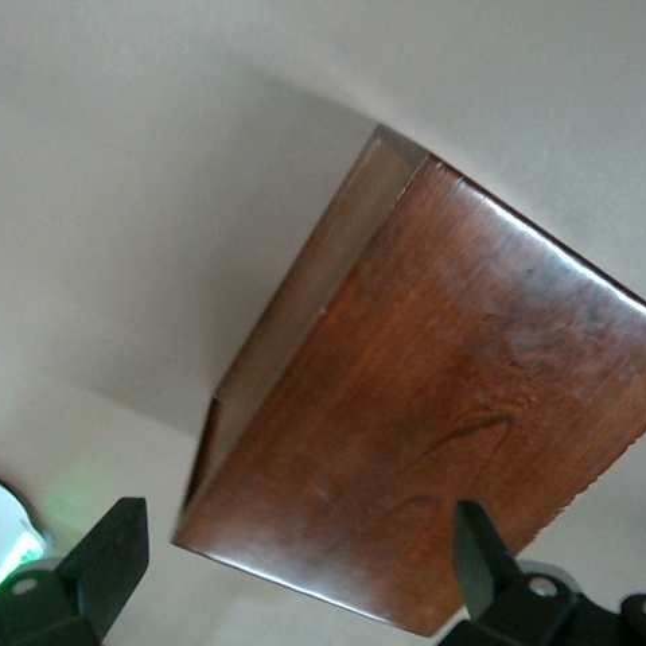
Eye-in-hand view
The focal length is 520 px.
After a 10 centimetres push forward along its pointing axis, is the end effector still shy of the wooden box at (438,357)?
Yes.
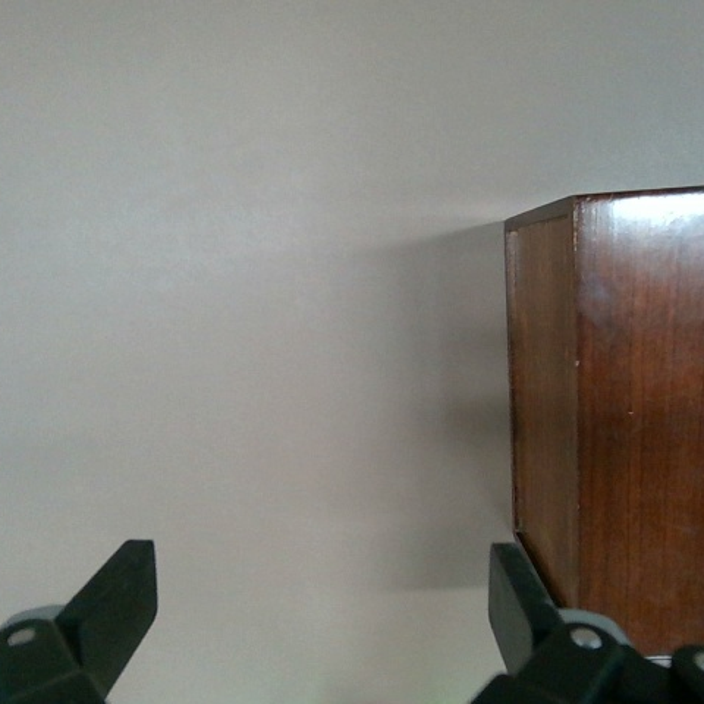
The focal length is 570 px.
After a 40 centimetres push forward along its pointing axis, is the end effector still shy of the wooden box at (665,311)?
No.
